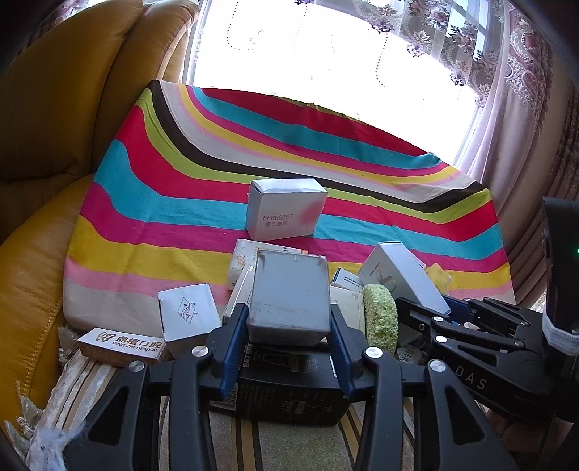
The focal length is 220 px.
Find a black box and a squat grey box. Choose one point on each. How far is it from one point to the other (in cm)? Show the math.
Black box: at (288, 385), depth ≈ 9.6 cm
Squat grey box: at (290, 296), depth ≈ 10.6 cm
Gap across the image ≈ 4.4 cm
Depth gap = 10.6 - 9.6 = 1.0 cm
Total distance = √(gap across the image² + depth gap²) = √(4.4² + 1.0²) = 4.5 cm
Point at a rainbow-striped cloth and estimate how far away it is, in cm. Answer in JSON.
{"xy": [161, 221], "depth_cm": 24.8}
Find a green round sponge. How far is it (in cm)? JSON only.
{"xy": [380, 313], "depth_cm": 13.0}
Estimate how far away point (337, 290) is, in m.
0.16
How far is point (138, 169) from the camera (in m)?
0.25
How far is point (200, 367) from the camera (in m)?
0.07
